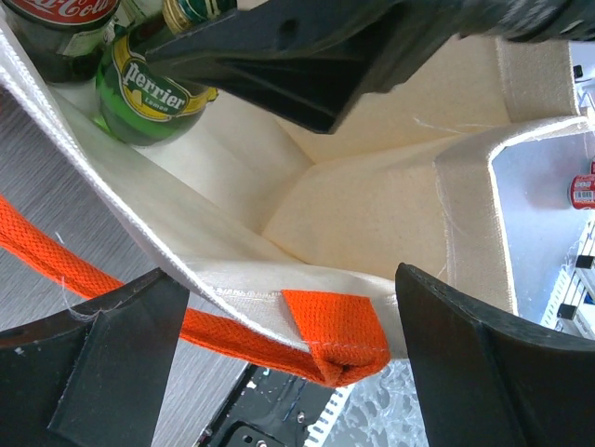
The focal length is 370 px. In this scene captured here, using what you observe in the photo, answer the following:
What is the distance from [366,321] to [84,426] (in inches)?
3.37

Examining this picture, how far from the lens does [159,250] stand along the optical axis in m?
0.099

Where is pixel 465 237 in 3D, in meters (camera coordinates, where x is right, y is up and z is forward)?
(0.072, -0.005, 0.156)

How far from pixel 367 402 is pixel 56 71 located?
44.8 centimetres

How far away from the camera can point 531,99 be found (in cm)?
17.5

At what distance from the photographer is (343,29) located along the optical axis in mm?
86

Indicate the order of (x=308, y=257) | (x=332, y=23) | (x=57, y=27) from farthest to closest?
(x=308, y=257) > (x=57, y=27) > (x=332, y=23)

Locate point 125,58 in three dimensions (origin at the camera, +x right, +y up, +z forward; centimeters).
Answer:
(-9.1, 8.8, 19.0)

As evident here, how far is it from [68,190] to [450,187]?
0.874 ft

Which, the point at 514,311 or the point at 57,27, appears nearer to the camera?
the point at 514,311

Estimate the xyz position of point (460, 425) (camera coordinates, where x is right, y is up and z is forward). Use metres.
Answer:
(0.041, -0.050, 0.091)

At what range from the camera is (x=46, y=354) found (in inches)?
2.53

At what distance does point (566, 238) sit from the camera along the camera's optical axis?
690 millimetres

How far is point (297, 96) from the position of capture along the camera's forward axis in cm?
13.9

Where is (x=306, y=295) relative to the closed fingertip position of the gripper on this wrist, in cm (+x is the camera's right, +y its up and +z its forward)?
(0.5, -0.7, -2.5)

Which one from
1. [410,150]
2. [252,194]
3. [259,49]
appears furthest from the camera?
[252,194]

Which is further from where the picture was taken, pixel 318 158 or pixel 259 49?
pixel 318 158

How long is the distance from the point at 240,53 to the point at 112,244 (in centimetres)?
23.0

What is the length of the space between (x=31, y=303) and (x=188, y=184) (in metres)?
0.146

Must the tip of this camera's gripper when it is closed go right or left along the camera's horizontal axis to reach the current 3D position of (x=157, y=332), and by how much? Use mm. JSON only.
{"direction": "left", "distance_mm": 42}

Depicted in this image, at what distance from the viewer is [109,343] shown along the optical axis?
0.086m

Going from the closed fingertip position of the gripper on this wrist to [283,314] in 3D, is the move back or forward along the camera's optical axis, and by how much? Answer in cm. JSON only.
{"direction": "back", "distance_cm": 3.3}

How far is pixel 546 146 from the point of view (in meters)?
0.641

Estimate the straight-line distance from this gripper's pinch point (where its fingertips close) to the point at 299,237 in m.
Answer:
0.145

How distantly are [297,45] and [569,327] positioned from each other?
815 millimetres

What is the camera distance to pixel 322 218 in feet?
0.911

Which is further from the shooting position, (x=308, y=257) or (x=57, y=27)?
(x=308, y=257)
